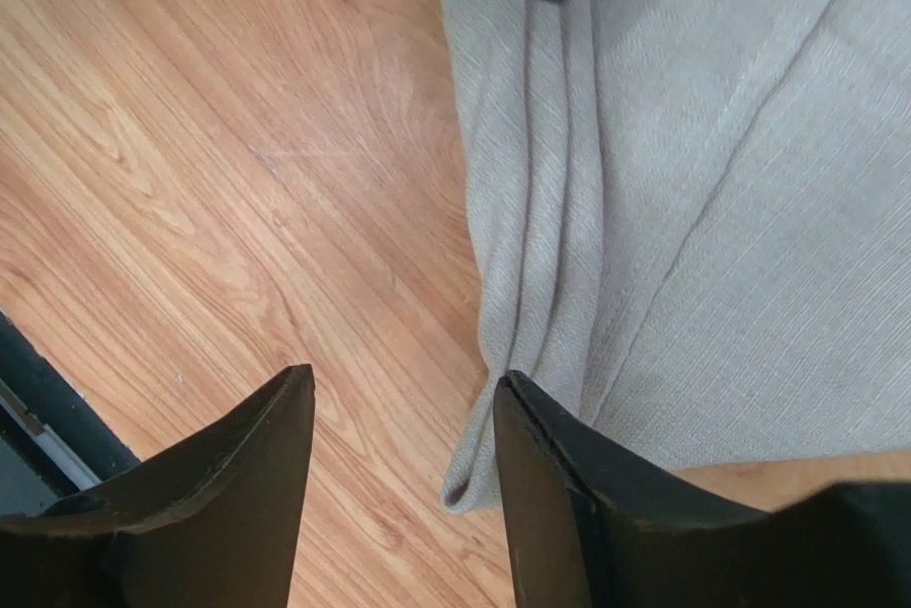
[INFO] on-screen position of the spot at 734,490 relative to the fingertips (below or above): below
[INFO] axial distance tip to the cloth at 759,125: 7.1 cm
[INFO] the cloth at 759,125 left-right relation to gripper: right
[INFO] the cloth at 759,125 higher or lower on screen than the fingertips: higher
